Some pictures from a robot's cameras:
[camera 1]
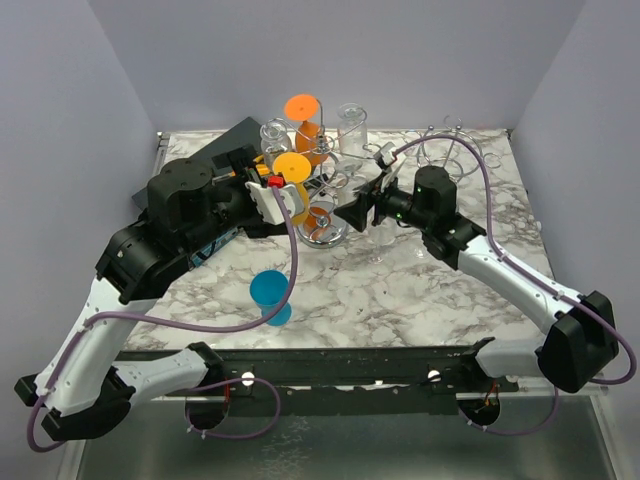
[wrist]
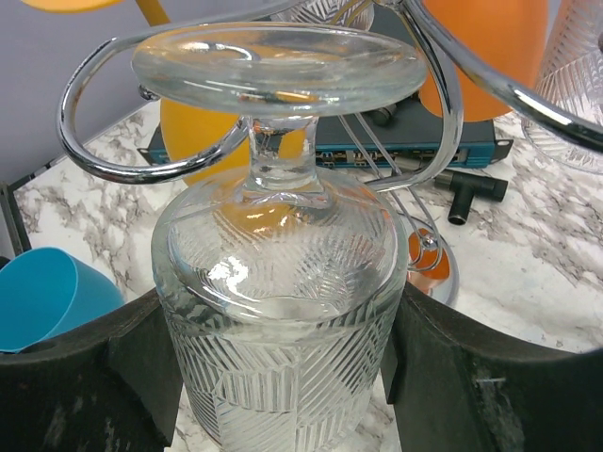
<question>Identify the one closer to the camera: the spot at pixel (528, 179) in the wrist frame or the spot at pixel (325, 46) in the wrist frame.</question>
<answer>the spot at pixel (325, 46) in the wrist frame</answer>
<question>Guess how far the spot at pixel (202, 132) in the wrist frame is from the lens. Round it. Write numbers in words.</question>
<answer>twenty centimetres</answer>
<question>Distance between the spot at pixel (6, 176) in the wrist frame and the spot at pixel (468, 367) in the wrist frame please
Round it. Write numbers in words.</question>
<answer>seventy-eight centimetres</answer>
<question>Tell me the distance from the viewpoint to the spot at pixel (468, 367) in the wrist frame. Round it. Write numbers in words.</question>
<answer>seven centimetres</answer>
